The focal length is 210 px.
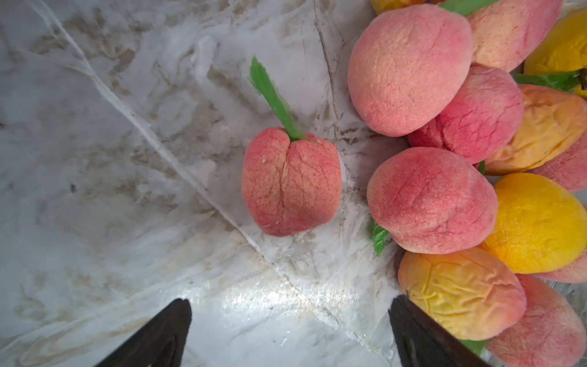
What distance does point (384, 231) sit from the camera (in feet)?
0.551

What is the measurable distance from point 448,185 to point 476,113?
50mm

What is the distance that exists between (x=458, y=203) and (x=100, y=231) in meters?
0.220

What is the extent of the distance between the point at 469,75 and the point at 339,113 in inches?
3.38

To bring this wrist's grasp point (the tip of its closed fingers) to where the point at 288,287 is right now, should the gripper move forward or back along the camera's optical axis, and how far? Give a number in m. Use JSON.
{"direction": "forward", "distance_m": 0.069}

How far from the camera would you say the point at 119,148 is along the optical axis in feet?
0.433

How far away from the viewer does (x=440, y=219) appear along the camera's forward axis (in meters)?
0.122

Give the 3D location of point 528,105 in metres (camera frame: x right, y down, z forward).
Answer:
(0.171, -0.058, 0.149)

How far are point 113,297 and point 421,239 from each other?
20.4cm

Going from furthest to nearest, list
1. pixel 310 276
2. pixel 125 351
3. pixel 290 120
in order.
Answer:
1. pixel 310 276
2. pixel 290 120
3. pixel 125 351

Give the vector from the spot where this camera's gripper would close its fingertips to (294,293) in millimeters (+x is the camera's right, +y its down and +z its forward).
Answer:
(3, 26, 71)

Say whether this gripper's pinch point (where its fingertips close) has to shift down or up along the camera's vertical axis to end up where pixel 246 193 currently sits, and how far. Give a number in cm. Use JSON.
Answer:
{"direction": "up", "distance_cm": 4.9}

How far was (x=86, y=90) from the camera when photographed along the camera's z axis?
126mm

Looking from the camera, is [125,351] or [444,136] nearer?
[125,351]

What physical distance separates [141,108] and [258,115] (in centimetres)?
7.5

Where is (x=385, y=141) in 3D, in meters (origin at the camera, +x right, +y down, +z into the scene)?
(0.082, -0.040, 0.179)

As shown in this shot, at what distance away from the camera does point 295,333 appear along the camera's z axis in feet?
0.551

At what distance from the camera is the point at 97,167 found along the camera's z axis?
13.0 centimetres

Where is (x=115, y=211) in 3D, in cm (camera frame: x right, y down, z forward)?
(-11.3, 1.2, 13.3)

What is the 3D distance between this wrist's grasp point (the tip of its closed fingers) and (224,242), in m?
0.075

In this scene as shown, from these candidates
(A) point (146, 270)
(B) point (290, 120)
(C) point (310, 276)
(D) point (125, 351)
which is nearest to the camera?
(D) point (125, 351)

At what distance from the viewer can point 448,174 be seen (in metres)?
0.121

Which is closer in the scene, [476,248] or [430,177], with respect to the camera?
[430,177]

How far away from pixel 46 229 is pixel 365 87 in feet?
0.695

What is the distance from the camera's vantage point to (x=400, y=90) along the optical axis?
0.118 m

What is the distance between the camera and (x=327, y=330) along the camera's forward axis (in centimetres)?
17.5

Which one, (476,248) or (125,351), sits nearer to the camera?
(125,351)
